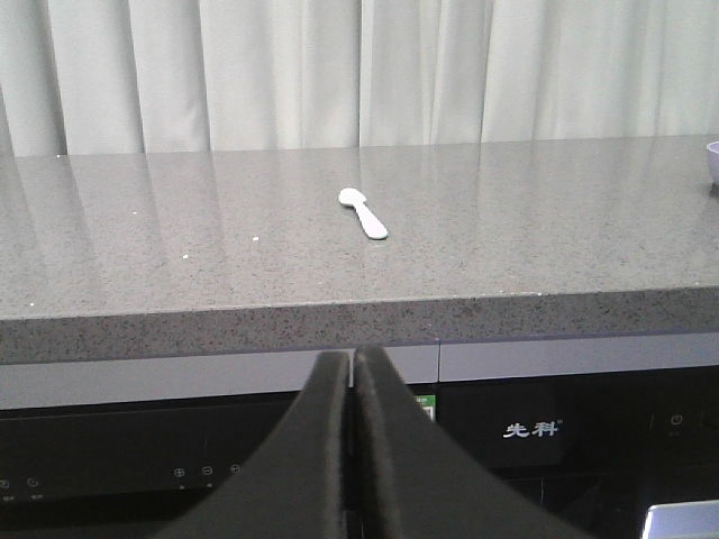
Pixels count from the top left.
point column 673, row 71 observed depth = 104.1 cm
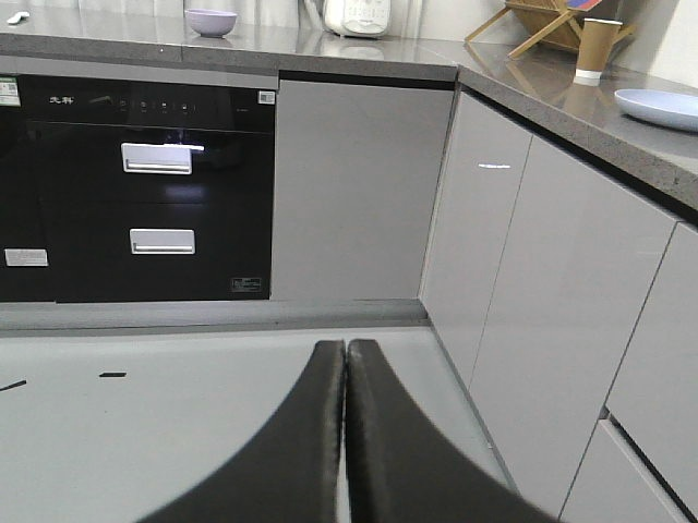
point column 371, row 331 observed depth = 174.0 cm
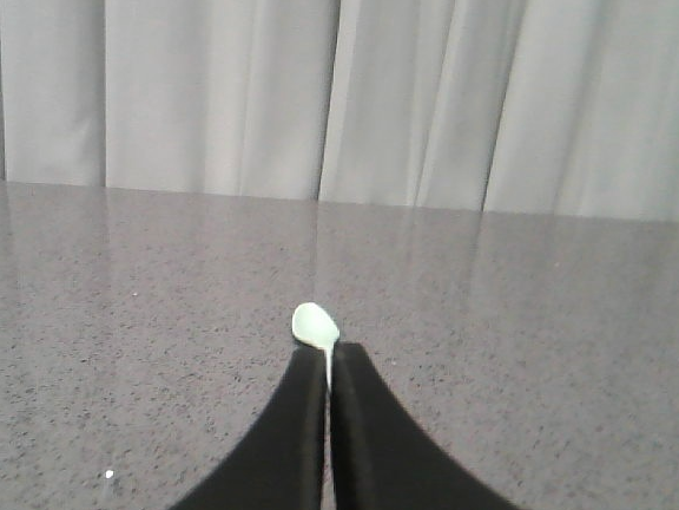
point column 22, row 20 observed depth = 66.2 cm
